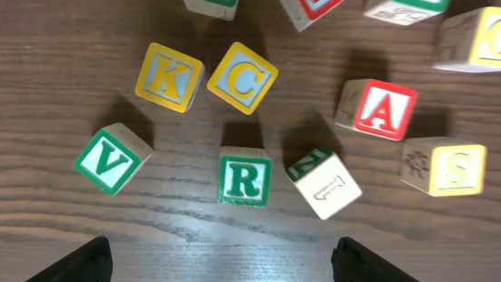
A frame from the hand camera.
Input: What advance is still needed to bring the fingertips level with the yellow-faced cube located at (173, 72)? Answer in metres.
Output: 0.090 metres
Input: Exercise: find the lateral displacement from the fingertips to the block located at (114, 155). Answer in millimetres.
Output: 60 millimetres to the left
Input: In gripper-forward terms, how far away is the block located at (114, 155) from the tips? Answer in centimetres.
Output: 7.9 centimetres
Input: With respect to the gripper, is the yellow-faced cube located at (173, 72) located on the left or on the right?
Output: left
